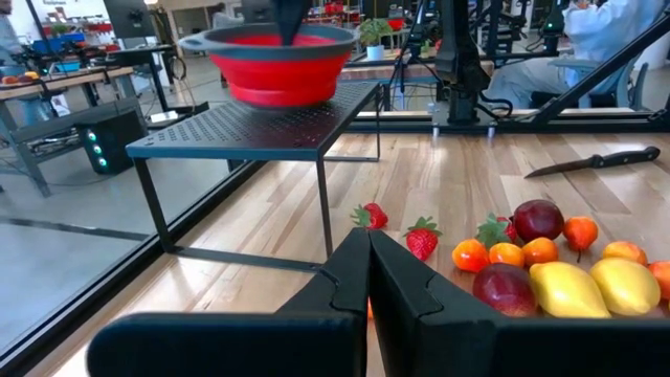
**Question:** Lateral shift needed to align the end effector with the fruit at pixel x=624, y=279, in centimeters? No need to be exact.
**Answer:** Around 22cm to the right.

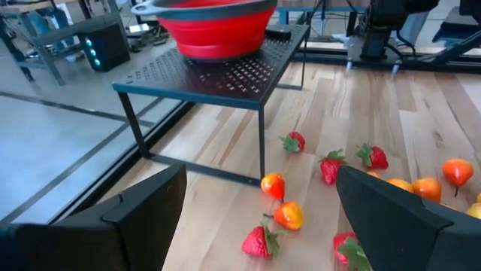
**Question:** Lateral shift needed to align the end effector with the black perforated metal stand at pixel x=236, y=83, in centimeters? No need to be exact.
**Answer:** Around 2cm to the left.

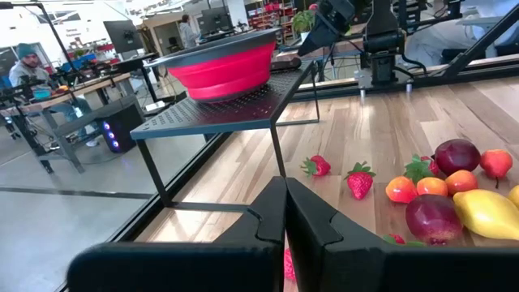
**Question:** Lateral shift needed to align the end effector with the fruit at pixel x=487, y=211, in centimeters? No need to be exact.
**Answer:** Around 21cm to the right.

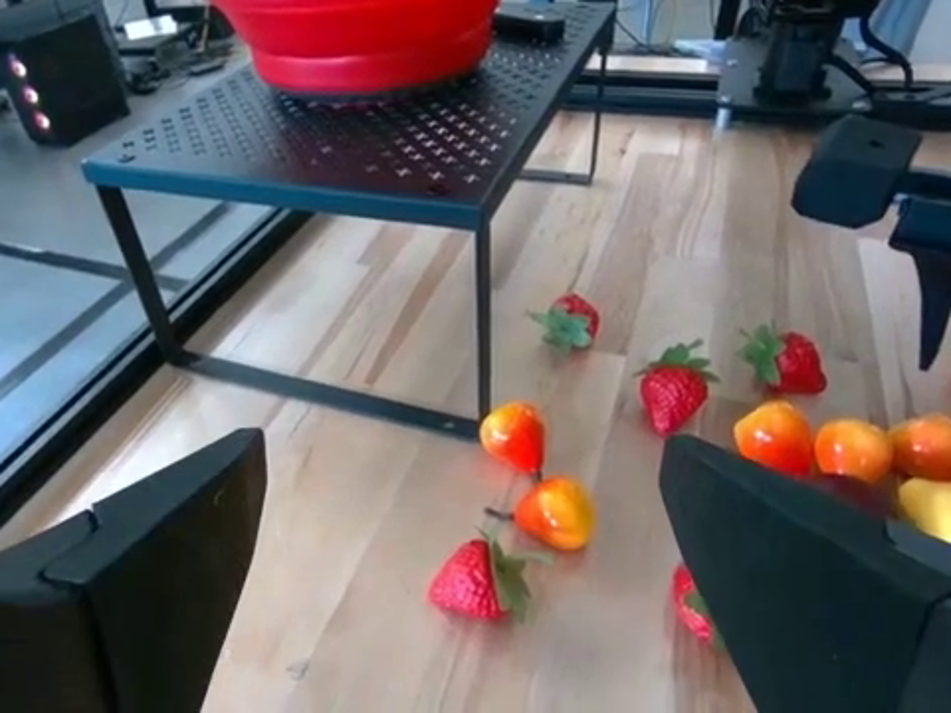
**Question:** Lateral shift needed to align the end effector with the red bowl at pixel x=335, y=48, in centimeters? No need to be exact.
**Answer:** Around 5cm to the left.

